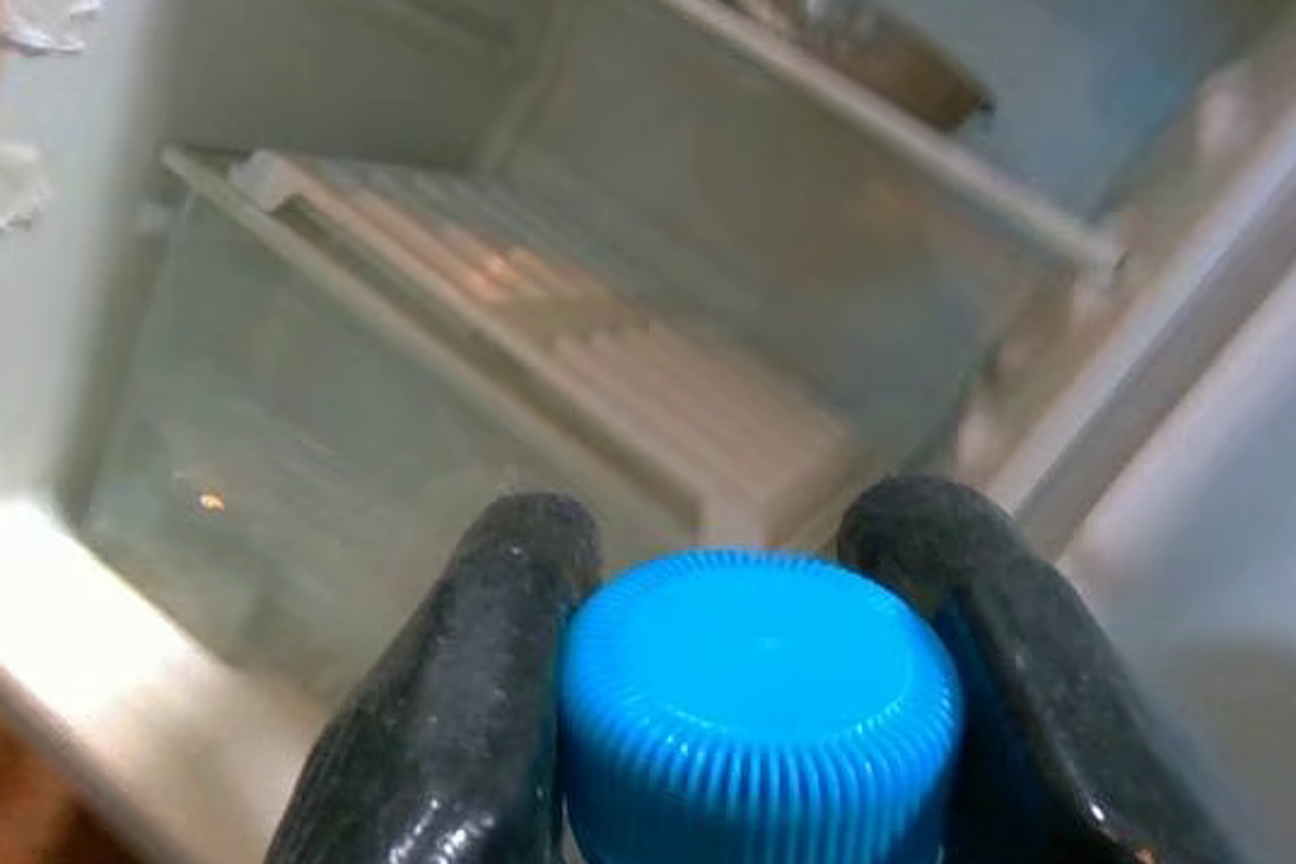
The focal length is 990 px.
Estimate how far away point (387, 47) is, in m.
0.54
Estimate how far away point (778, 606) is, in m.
0.08
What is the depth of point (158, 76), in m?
0.43
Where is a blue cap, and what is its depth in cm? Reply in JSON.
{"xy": [763, 705], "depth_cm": 6.6}
